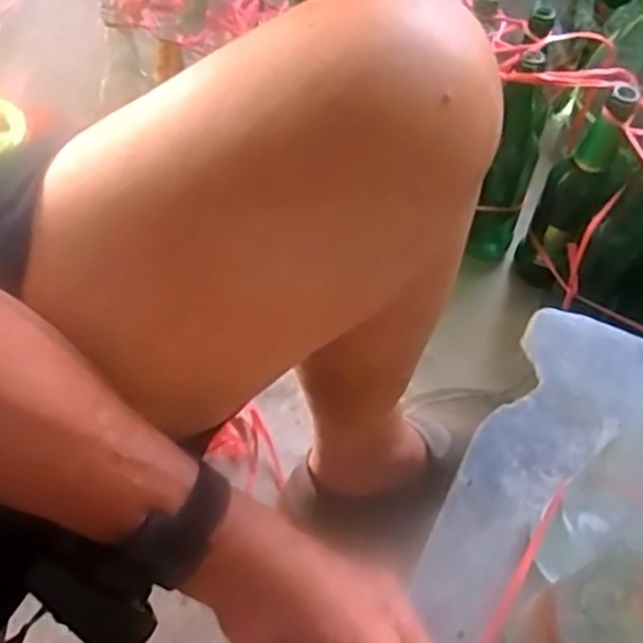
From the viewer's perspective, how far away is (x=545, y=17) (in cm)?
72.1

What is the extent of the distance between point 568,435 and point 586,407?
0.030 metres

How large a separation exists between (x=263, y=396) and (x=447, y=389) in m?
0.206

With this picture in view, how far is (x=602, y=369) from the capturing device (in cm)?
58.5

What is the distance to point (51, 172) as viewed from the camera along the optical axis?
0.319 meters

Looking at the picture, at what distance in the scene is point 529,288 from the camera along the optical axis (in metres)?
0.857

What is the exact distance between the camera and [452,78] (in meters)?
0.299

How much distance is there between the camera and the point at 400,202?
317 millimetres

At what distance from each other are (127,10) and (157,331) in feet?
1.859

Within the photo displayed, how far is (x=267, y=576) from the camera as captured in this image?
33.9 centimetres

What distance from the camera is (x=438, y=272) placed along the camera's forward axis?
38.9 centimetres

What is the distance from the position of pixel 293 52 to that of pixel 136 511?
8.64 inches

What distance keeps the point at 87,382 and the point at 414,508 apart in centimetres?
45.3

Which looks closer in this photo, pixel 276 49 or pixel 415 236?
pixel 276 49

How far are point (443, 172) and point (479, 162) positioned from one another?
0.020 metres

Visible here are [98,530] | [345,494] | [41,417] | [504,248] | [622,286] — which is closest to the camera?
[41,417]

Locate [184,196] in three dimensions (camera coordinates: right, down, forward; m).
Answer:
(-0.061, -0.056, 0.304)

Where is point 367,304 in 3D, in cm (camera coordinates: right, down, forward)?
(2.5, -1.0, 37.3)

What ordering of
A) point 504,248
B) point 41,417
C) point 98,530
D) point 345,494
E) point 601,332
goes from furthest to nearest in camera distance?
point 504,248
point 345,494
point 601,332
point 98,530
point 41,417

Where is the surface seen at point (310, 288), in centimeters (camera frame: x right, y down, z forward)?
(-0.6, -1.7, 33.8)

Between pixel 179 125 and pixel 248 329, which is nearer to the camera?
pixel 179 125

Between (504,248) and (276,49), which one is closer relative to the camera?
(276,49)

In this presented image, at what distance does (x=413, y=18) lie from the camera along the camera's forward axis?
0.304 metres
